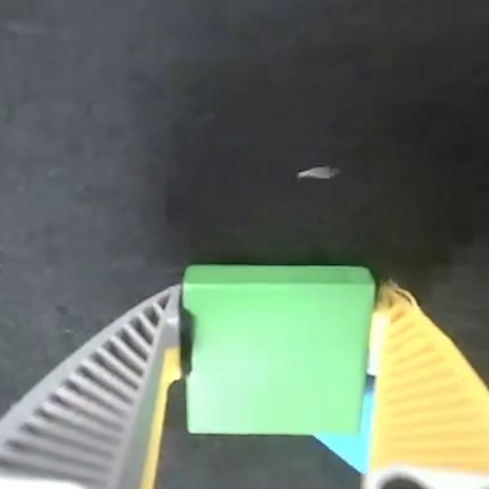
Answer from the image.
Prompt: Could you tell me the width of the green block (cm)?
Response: 3.4 cm

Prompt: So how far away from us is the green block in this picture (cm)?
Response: 11.4 cm

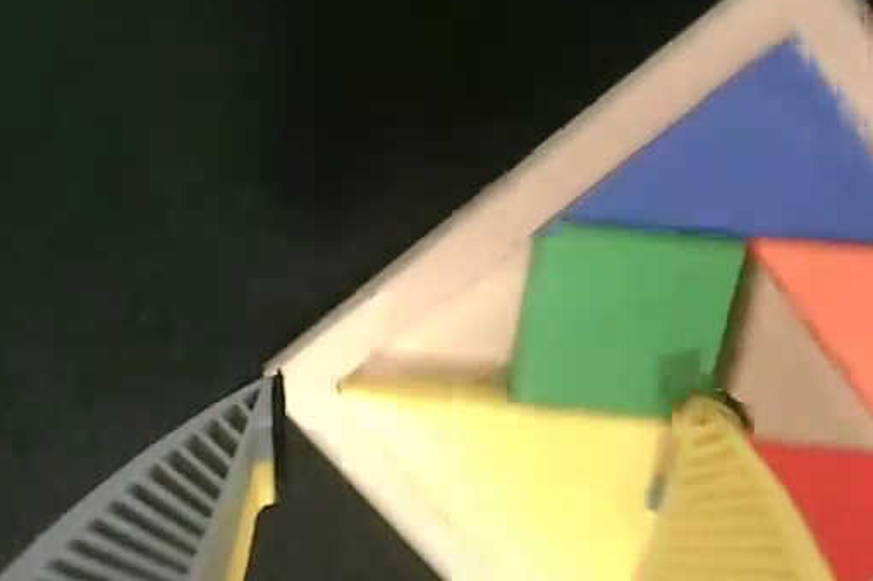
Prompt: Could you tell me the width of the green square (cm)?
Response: 3.6 cm

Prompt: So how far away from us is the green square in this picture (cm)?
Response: 13.8 cm

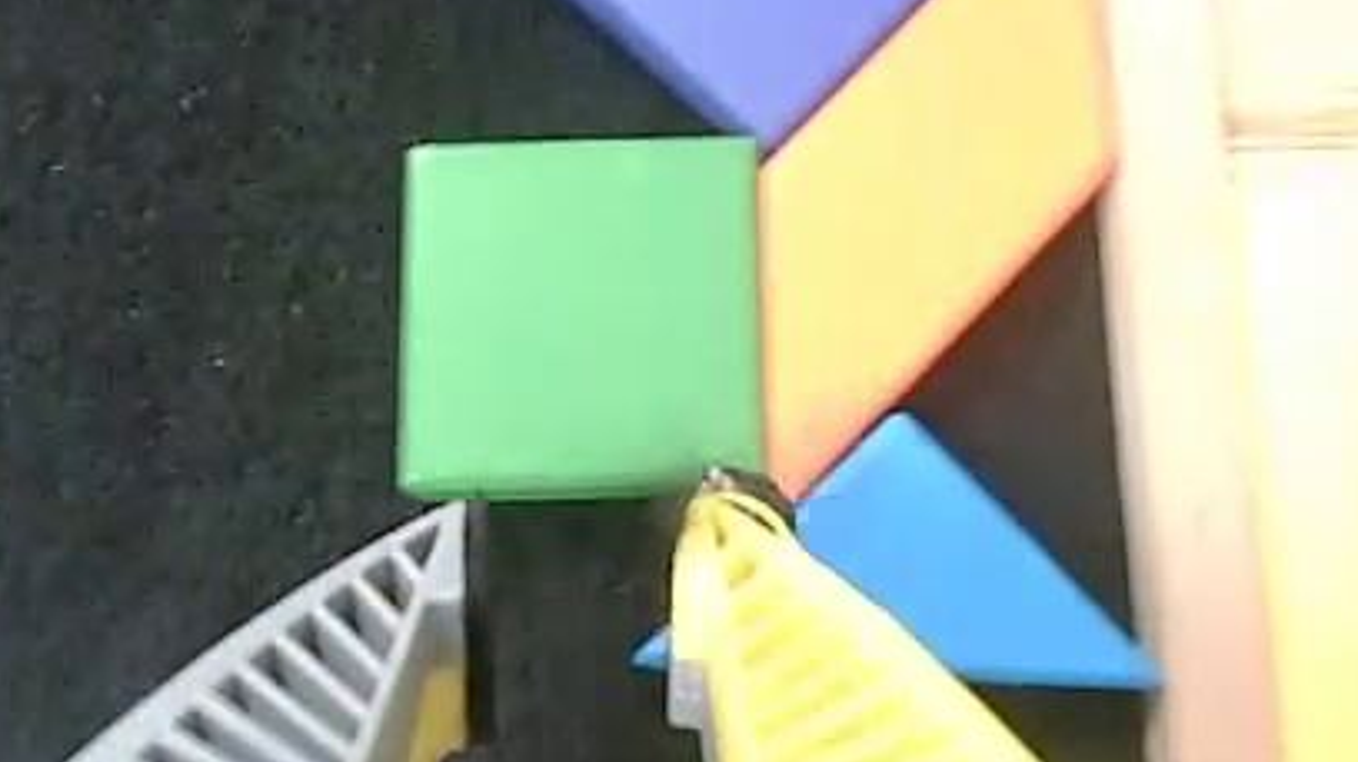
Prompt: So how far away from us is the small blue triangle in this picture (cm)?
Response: 14.2 cm

